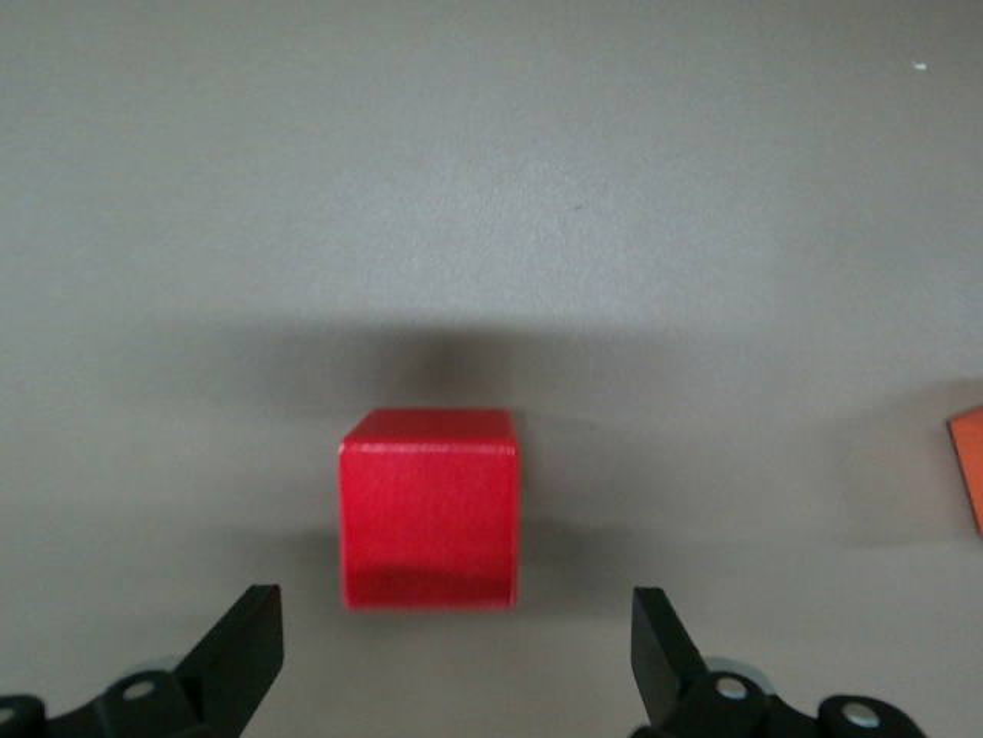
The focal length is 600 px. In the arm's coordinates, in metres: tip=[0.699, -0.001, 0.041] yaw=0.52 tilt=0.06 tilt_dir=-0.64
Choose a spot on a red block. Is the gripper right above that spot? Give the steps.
Red block: at (427, 477)
Going straight down, the gripper lands at: (459, 592)
Error right in the image ≈ -0.008 m
Error up in the image ≈ 0.034 m
Image right, in the arm's axes = (cos(yaw), sin(yaw)) = (cos(0.52), sin(0.52)) = (0.868, 0.497)
Image up, in the arm's axes = (-sin(yaw), cos(yaw)) = (-0.497, 0.868)
Move = error right × image right + error up × image up = -0.008 × (0.868, 0.497) + 0.034 × (-0.497, 0.868) = (-0.024, 0.026) m
Target = tip + move = (0.699, -0.001) + (-0.024, 0.026) = (0.675, 0.025) m
Distance to move = √((-0.024)² + 0.026²) = 0.035 m
Lined up (within 0.02 m)? 0.035 ≥ 0.02, so no
